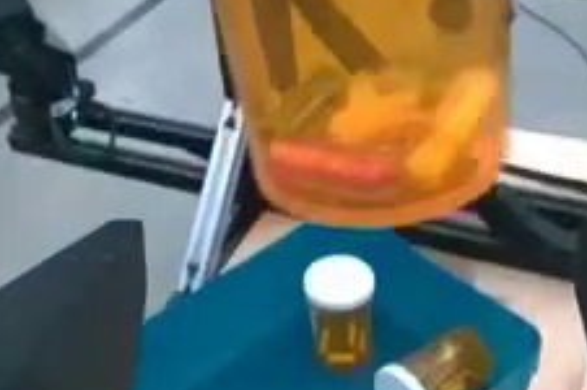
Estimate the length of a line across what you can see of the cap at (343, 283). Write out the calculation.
Real size ~ 4.4 cm
Edge pixels: (305, 283), (372, 283)
Size in pixels = 372 - 305 = 67 px
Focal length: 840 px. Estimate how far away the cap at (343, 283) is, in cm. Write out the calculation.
Distance = focal length * real size / size in pixels = 840 * 4.4 / 67 = 55.2 cm
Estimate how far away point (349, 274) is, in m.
0.56
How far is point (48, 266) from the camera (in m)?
0.09
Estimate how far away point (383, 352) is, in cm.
58.5
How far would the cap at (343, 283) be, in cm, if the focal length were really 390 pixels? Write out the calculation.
Distance = focal length * real size / size in pixels = 390 * 4.4 / 67 = 25.6 cm
